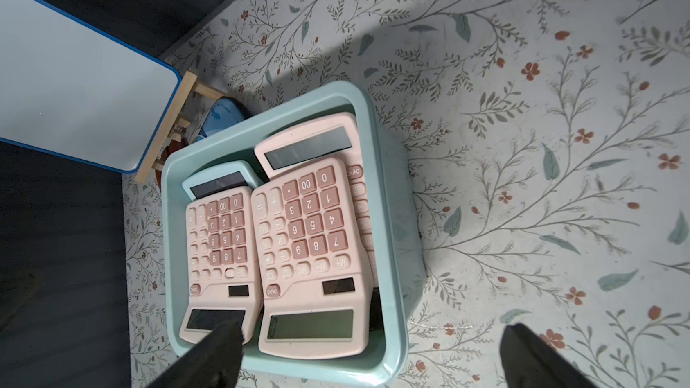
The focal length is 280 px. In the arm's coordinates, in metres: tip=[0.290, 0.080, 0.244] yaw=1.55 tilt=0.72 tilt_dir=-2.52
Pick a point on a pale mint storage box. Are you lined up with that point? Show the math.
Pale mint storage box: at (371, 368)
Going straight down, the gripper lands at: (475, 248)
Offset right in the image ≈ -0.053 m
Offset up in the image ≈ -0.064 m
Image right, in the arm's axes = (cos(yaw), sin(yaw)) = (cos(1.55), sin(1.55)) = (0.021, 1.000)
Image up, in the arm's axes = (-sin(yaw), cos(yaw)) = (-1.000, 0.021)
Move = offset right · image right + offset up · image up = -0.053 · (0.021, 1.000) + (-0.064) · (-1.000, 0.021) = (0.063, -0.054) m
Target = tip + move = (0.290, 0.080) + (0.063, -0.054) = (0.353, 0.026) m
Distance to move = √(0.063² + (-0.054)²) = 0.083 m
Lined up (within 0.02 m)? 0.083 ≥ 0.02, so no
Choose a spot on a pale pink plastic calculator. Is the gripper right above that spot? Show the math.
Pale pink plastic calculator: at (226, 295)
Going straight down, the gripper lands at: (475, 248)
Offset right in the image ≈ -0.240 m
Offset up in the image ≈ -0.047 m
Image right, in the arm's axes = (cos(yaw), sin(yaw)) = (cos(1.55), sin(1.55)) = (0.021, 1.000)
Image up, in the arm's axes = (-sin(yaw), cos(yaw)) = (-1.000, 0.021)
Move = offset right · image right + offset up · image up = -0.240 · (0.021, 1.000) + (-0.047) · (-1.000, 0.021) = (0.042, -0.241) m
Target = tip + move = (0.290, 0.080) + (0.042, -0.241) = (0.332, -0.161) m
Distance to move = √(0.042² + (-0.241)²) = 0.245 m
Lined up (within 0.02 m)? 0.245 ≥ 0.02, so no
